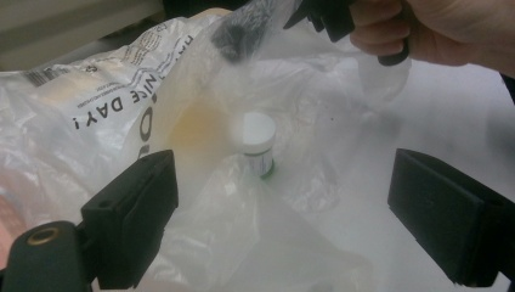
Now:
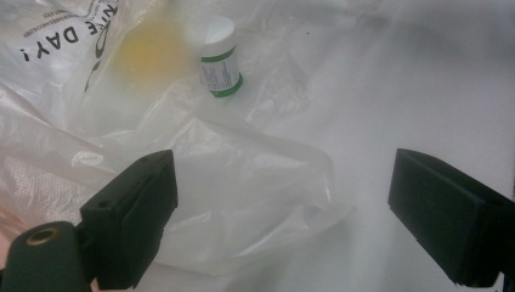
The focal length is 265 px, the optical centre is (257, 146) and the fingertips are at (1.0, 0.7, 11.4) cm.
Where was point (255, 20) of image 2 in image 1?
[285, 100]
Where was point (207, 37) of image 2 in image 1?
[246, 133]
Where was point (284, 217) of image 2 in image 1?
out of view
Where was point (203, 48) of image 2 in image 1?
[246, 144]
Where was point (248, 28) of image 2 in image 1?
[278, 108]
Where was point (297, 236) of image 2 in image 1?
out of view
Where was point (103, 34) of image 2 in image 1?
[146, 104]
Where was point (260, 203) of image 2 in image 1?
out of view
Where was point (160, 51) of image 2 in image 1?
[198, 128]
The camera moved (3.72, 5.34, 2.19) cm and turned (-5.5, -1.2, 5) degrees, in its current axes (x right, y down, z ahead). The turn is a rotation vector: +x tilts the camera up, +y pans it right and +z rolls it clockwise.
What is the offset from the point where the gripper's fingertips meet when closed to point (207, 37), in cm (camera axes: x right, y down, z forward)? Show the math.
Match in image 1: (246, 133)
Lens distortion: small
Without the rotation = (246, 133) rotated by (5.5, 1.2, -5) degrees = (249, 108)
Disparity in y = 108 - 37 = 71 px
Pixels from centre = 108 - 146 = -38 px
Depth = (focal length · move down - pixels from centre · move ahead) / disparity = (265 · 5.34 - (-38) · 2.19) / 71 = (1415.1 - (-83.22)) / 71 = 1498.32 / 71 = 21.1 cm
Right of the camera = (x - centre x) · depth / focal length = (207 - 257) · 21.1 / 265 = -4.0 cm
Down from the camera = (y - centre y) · depth / focal length = (37 - 146) · 21.1 / 265 = -8.7 cm
Offset = (right, down, depth) - fingertips = (-4.0, -8.7, 21.1) - (1.0, 0.7, 11.4) = (-5.0, -9.4, 9.7) cm
Between the fingers? no
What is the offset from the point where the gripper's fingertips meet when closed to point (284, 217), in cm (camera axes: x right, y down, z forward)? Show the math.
Match in image 1: out of view, so can't triangulate
Estimated depth ≈ 16.9 cm
Right of the camera = (x - centre x) · depth / focal length = (284 - 257) · 16.9 / 265 = 1.7 cm
Down from the camera = (y - centre y) · depth / focal length = (217 - 146) · 16.9 / 265 = 4.5 cm
Offset = (right, down, depth) - fingertips = (1.7, 4.5, 16.9) - (1.0, 0.7, 11.4) = (0.7, 3.8, 5.5) cm
Between the fingers? no
